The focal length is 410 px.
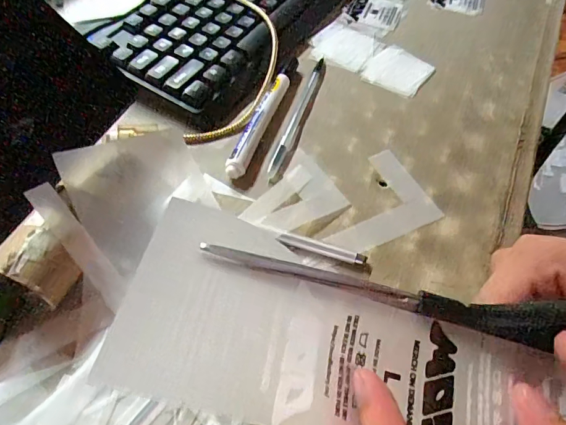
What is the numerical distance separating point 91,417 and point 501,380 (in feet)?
0.632

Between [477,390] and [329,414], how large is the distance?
5.9 centimetres

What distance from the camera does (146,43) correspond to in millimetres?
354

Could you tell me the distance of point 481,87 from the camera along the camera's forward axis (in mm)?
376

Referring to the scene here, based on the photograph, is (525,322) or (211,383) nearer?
(211,383)

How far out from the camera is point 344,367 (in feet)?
0.472

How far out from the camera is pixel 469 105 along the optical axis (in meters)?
0.362

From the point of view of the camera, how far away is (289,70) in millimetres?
378

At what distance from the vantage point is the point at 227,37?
0.369 m

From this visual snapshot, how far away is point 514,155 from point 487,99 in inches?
2.57

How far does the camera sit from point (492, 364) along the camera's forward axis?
0.514ft

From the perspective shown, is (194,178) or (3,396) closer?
(3,396)

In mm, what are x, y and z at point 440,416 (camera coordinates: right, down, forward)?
(56, 72, 146)

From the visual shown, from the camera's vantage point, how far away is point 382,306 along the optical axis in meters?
0.154

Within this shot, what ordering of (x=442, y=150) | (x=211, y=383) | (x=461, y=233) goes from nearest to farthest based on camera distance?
(x=211, y=383) → (x=461, y=233) → (x=442, y=150)

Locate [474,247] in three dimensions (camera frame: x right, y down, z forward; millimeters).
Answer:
(130, 24, 280)

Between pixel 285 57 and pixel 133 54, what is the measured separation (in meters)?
0.133

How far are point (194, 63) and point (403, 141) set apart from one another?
185 millimetres

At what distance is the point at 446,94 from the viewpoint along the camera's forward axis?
37.0 cm

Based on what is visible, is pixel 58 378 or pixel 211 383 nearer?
pixel 211 383

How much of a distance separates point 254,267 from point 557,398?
125mm

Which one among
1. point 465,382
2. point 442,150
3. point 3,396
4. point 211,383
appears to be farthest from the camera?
point 442,150

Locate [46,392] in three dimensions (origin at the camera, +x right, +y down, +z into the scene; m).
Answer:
(-0.125, 0.095, 0.218)
